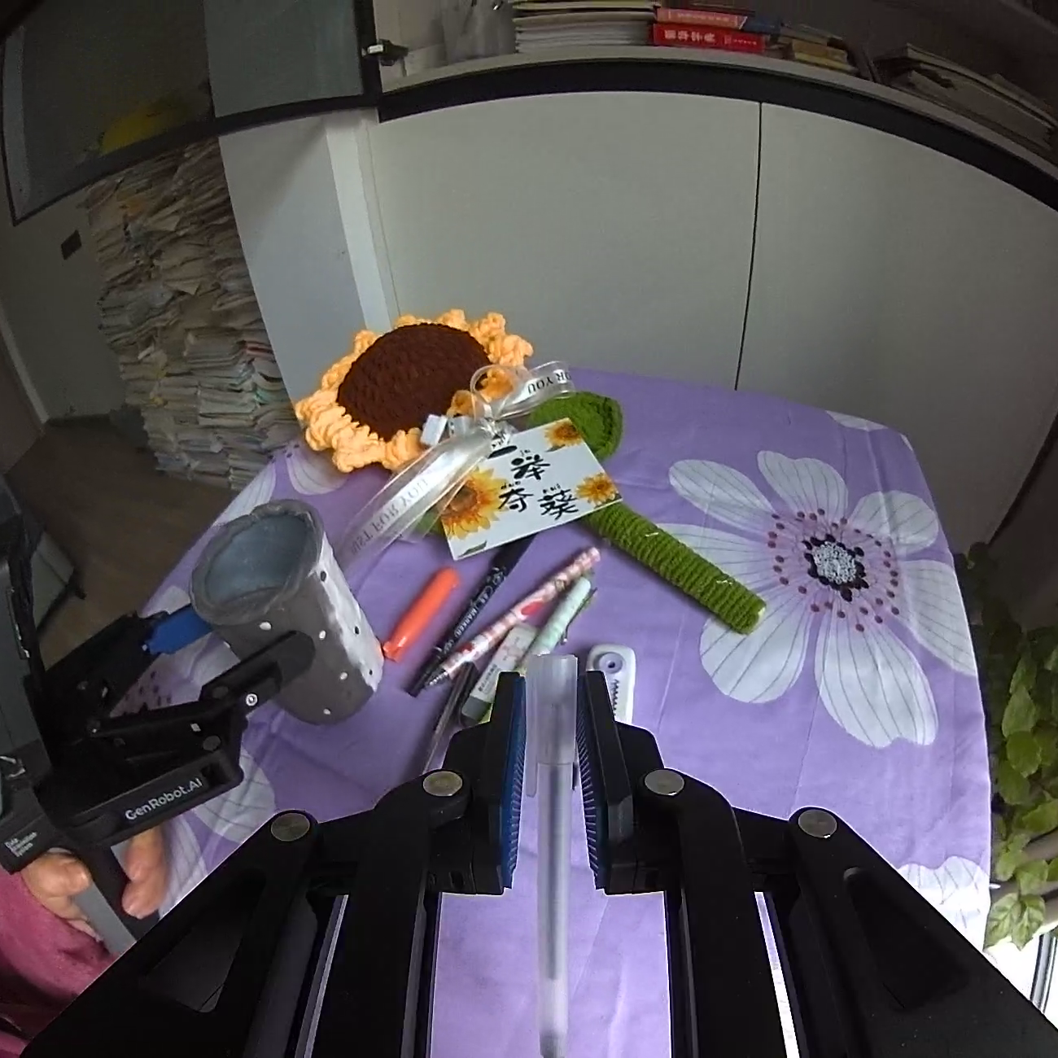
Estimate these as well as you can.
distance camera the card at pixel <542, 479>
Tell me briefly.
The card at pixel <542, 479> sits 0.321 metres from the camera.
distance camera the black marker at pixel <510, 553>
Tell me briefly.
The black marker at pixel <510, 553> sits 0.312 metres from the camera.
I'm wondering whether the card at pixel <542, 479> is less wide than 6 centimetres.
no
